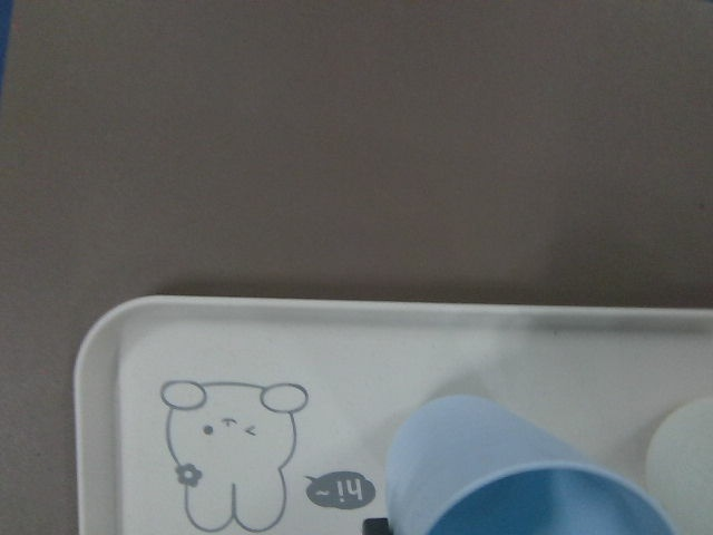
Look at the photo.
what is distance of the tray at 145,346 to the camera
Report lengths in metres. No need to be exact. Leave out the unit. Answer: 0.23
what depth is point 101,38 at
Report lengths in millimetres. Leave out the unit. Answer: 230
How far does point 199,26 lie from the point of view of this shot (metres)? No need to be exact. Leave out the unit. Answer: 0.23
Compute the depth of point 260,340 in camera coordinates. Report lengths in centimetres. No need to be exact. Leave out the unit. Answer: 23
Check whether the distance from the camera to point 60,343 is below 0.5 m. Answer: Yes.
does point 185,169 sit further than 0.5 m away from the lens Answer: No.
